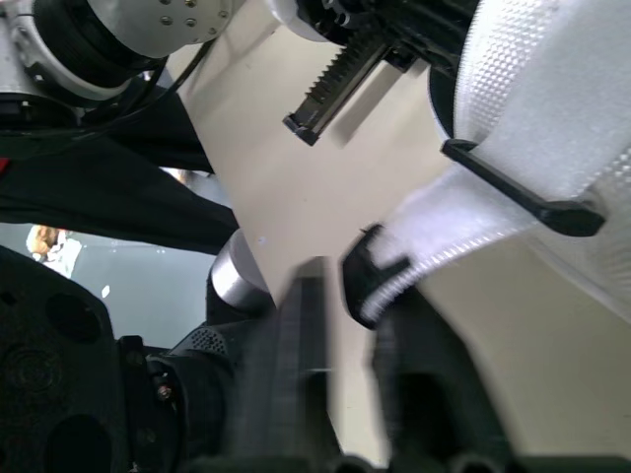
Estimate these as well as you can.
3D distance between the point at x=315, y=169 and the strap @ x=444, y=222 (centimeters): 12
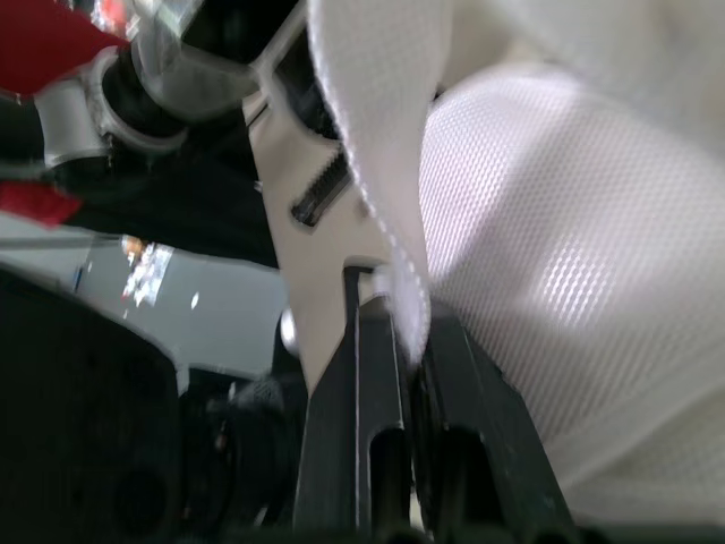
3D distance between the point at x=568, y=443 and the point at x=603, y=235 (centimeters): 4
